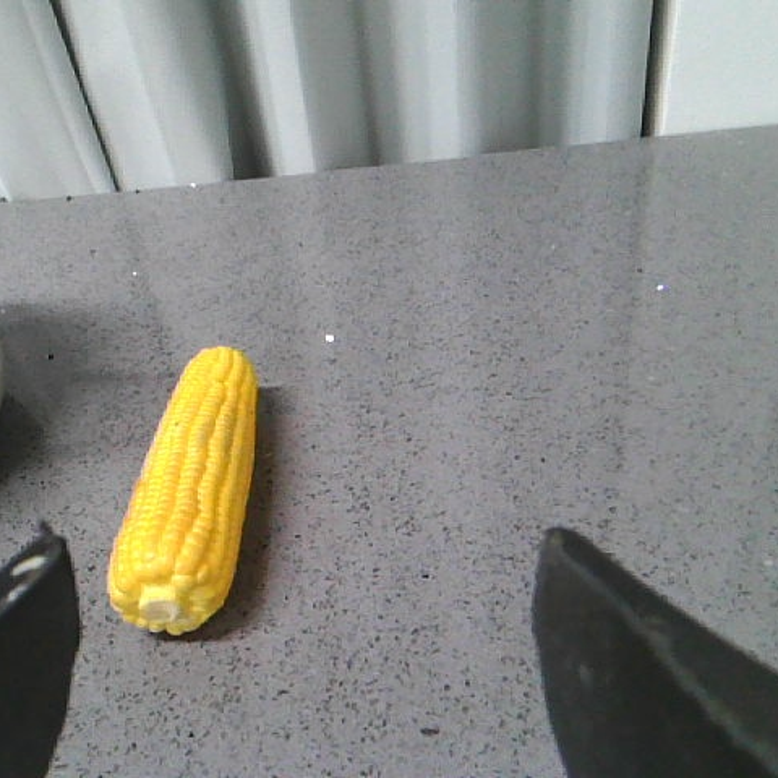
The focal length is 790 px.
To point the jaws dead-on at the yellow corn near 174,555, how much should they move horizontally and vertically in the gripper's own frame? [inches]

1.8 in to the left; 3.8 in down

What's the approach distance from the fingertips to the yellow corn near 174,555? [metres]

0.156 m

